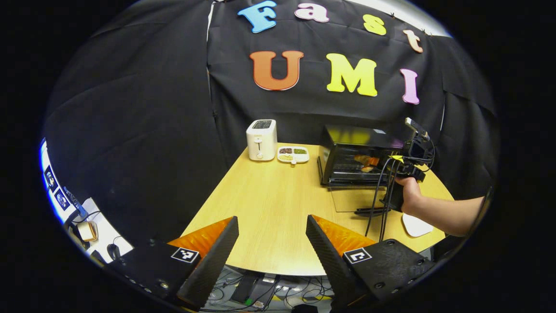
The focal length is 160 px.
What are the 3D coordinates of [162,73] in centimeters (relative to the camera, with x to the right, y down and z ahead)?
(-50.7, -41.2, 43.7)

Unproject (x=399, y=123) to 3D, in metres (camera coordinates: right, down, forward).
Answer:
(0.815, -0.243, 0.771)

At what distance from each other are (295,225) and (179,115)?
2.355ft

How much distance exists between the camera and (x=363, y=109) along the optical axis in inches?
30.69

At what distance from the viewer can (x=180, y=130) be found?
0.642 meters

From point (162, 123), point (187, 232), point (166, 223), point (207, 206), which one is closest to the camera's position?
point (187, 232)

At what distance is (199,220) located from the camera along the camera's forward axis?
376mm

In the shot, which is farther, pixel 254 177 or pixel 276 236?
pixel 254 177

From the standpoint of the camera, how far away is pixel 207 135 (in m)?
0.821

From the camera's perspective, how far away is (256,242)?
33.0 centimetres

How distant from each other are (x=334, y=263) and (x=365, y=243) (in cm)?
3.0

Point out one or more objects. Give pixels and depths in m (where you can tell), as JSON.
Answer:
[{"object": "glass door", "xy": [354, 200]}, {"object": "table", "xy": [267, 218], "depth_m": 0.407}, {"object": "toaster", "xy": [261, 139], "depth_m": 0.618}, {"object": "divided snack dish", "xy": [293, 154], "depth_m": 0.721}]

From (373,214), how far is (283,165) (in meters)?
0.416

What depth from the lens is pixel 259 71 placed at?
28.82 inches

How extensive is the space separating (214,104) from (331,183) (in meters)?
0.768

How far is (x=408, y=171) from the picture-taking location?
24.7 cm

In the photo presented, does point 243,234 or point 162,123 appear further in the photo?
point 162,123

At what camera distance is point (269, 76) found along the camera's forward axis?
750mm
